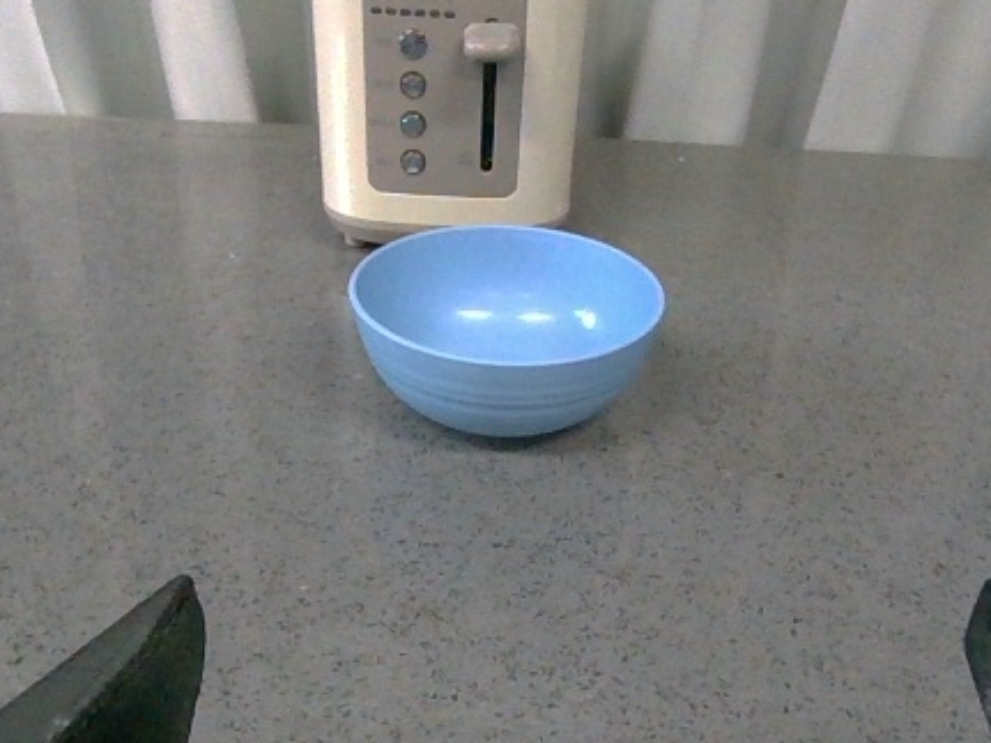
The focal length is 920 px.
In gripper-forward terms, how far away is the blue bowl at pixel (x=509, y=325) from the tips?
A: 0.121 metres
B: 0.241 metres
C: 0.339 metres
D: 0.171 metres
C
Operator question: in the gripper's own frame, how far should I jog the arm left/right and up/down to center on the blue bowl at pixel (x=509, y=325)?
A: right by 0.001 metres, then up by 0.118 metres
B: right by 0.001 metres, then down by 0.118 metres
B
